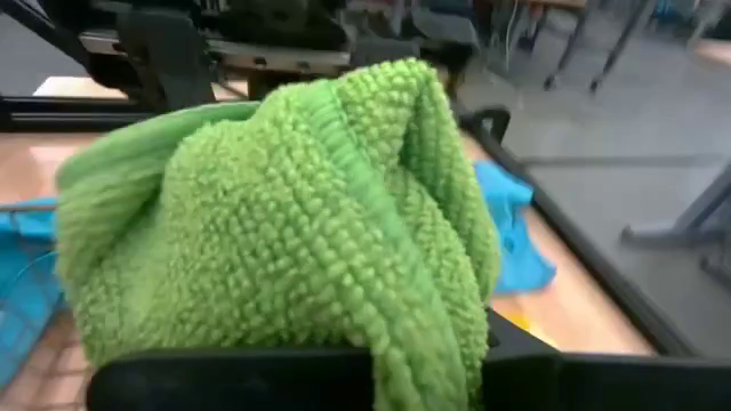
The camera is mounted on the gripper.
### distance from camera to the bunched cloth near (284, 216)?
0.2 ft

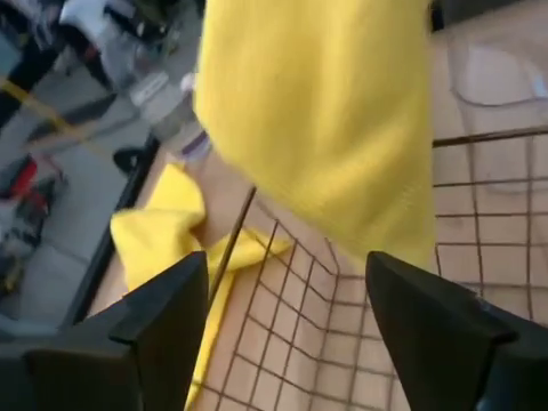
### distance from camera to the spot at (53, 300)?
6.8 ft

